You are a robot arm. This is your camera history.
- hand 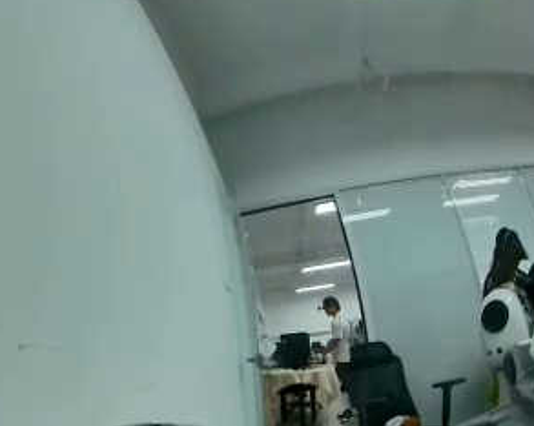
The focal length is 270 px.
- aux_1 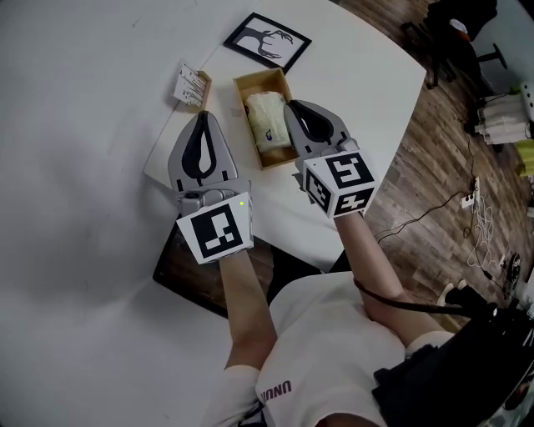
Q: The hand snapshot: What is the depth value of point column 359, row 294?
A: 86.6 inches.
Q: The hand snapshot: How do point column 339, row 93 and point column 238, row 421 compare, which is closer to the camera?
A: Point column 238, row 421.
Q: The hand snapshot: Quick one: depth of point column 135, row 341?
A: 14.2 inches.
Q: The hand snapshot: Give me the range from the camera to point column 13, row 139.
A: 8.6 inches.
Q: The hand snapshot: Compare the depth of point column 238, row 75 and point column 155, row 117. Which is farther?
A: Point column 238, row 75.
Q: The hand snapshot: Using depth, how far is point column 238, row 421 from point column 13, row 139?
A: 51.2 inches.
